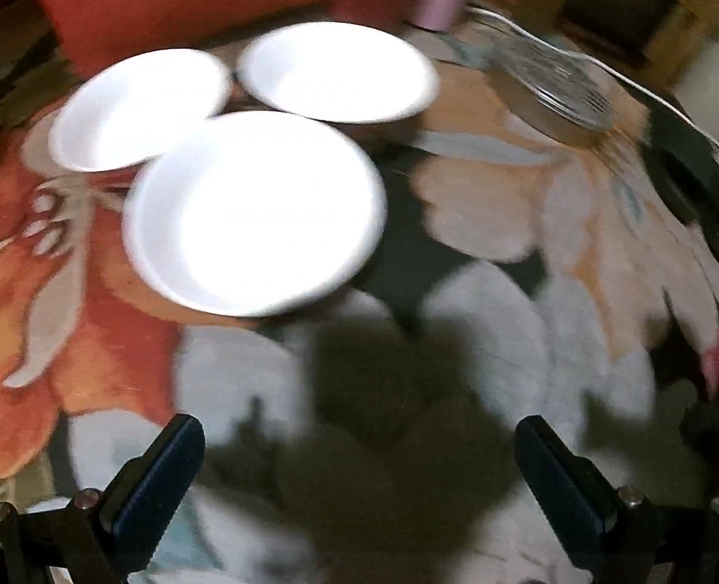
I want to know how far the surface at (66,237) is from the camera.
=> 17.8 centimeters.
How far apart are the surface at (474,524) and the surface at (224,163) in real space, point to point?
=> 22.4 centimeters.
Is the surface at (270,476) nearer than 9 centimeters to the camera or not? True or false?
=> False.
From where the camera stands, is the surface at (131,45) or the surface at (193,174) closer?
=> The surface at (193,174).
